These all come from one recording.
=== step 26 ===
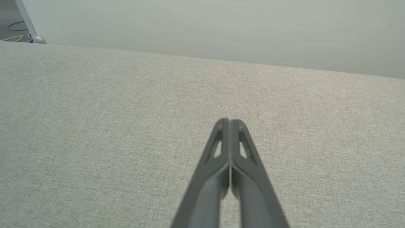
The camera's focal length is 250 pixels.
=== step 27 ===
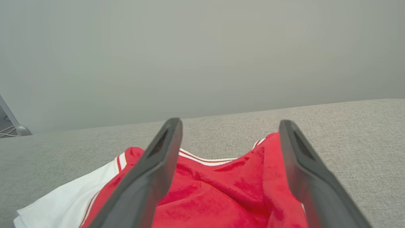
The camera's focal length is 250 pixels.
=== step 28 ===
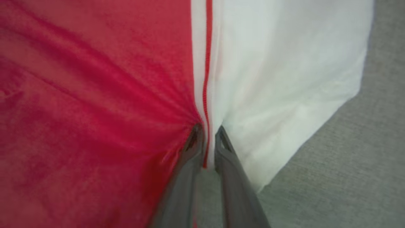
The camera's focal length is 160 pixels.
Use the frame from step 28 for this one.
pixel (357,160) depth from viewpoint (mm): 85
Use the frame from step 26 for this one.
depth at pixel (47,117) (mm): 317
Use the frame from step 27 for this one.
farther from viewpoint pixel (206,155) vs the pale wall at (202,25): pale wall at (202,25)
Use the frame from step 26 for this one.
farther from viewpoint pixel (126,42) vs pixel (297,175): pixel (126,42)
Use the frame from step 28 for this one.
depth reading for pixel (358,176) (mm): 86
